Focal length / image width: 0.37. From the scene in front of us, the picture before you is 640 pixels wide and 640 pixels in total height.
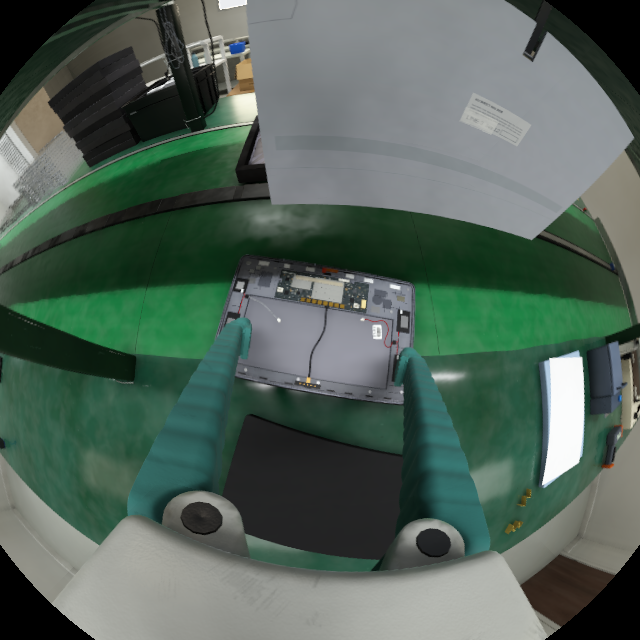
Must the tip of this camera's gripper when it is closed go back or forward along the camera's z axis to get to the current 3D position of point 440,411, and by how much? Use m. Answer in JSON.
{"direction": "back", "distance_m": 0.178}

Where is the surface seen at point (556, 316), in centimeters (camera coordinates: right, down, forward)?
(63.4, -0.9, 40.4)

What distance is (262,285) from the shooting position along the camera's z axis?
358 mm

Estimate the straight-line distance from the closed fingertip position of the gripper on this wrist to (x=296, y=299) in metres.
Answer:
0.097

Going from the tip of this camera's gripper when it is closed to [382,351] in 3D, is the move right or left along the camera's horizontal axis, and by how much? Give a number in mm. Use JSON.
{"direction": "right", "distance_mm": 87}

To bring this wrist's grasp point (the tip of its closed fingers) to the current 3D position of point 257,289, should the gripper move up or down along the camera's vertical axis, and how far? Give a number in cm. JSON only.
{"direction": "up", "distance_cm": 8.7}

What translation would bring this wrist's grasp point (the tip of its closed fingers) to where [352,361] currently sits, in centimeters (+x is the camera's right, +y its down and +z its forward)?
(4.1, 2.0, 3.1)

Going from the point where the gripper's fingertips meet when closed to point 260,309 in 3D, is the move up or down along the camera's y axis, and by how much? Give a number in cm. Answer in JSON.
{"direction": "up", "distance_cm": 5.5}

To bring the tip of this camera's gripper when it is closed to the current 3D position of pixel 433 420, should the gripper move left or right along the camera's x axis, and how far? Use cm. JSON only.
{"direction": "right", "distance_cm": 5.5}

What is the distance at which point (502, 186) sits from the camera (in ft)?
0.629

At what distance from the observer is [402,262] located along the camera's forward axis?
41.2 cm

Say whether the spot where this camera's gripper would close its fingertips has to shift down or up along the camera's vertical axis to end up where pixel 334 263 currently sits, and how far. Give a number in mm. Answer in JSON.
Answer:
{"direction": "up", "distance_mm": 138}

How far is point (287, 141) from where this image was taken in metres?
0.172

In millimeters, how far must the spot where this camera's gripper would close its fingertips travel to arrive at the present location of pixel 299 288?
112

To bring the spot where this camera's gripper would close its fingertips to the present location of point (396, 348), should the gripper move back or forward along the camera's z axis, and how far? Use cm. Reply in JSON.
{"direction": "forward", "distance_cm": 3.7}

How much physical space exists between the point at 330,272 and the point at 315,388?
180 millimetres

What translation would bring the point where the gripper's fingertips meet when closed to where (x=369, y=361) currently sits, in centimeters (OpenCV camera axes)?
(6.6, 2.1, 3.2)

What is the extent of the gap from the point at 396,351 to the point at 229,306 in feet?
0.863

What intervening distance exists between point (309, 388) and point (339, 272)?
0.185m

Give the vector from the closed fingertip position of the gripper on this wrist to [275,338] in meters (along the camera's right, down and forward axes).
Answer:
(-0.070, -0.013, 0.036)
